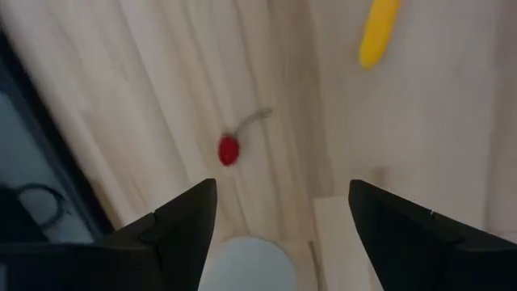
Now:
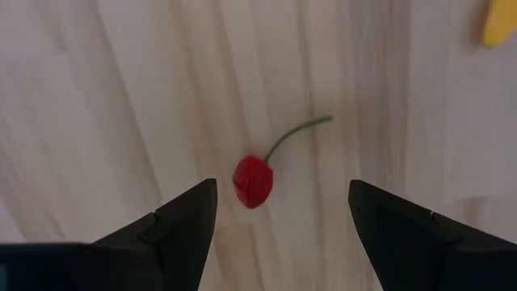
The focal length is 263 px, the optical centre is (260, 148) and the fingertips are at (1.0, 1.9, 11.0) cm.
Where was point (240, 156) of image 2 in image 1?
[222, 135]
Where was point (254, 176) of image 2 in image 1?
[227, 147]
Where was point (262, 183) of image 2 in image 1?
[234, 151]
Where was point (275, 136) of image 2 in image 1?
[239, 120]
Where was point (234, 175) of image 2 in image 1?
[217, 147]
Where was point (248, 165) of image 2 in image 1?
[224, 141]
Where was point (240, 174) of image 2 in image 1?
[220, 147]
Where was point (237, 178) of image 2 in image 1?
[219, 149]
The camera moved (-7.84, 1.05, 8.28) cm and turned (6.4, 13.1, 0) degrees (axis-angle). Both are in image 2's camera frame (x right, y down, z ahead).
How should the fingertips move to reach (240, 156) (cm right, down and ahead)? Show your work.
In image 1: (222, 135)
Lens distortion: small
Corrected for the turn = (222, 135) rotated by (-6.4, -13.1, 0) degrees = (157, 165)
Disparity in x = 157 − 240 = -83 px
Pixels from centre = 157 − 260 = -103 px
Depth = (focal length × move right − pixels from centre × move ahead) ÷ disparity = (263 × (-7.84) − (-103) × 8.28) ÷ (-83) = (-2061.92 − (-852.84)) ÷ (-83) = -1209.08 ÷ (-83) = 14.6 cm
Right of the camera = (x − centre x) × depth ÷ focal length = (240 − 260) × 14.6 ÷ 263 = -1.1 cm
Down from the camera = (y − centre y) × depth ÷ focal length = (156 − 148) × 14.6 ÷ 263 = 0.4 cm
Offset = (right, down, depth) − fingertips = (-1.1, 0.4, 14.6) − (1.0, 1.9, 11.0) = (-2.1, -1.5, 3.6) cm
Is that point where the fingertips would close? no
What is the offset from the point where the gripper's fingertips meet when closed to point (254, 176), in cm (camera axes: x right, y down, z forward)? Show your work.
In image 1: (227, 147)
Lens distortion: small
Corrected for the turn = (227, 147) rotated by (-6.4, -13.1, 0) degrees = (162, 177)
Disparity in x = 162 − 254 = -92 px
Pixels from centre = 162 − 260 = -98 px
Depth = (focal length × move right − pixels from centre × move ahead) ÷ disparity = (263 × (-7.84) − (-98) × 8.28) ÷ (-92) = (-2061.92 − (-811.44)) ÷ (-92) = -1250.48 ÷ (-92) = 13.6 cm
Right of the camera = (x − centre x) × depth ÷ focal length = (254 − 260) × 13.6 ÷ 263 = -0.3 cm
Down from the camera = (y − centre y) × depth ÷ focal length = (176 − 148) × 13.6 ÷ 263 = 1.4 cm
Offset = (right, down, depth) − fingertips = (-0.3, 1.4, 13.6) − (1.0, 1.9, 11.0) = (-1.3, -0.5, 2.6) cm
Is that point where the fingertips would close? no
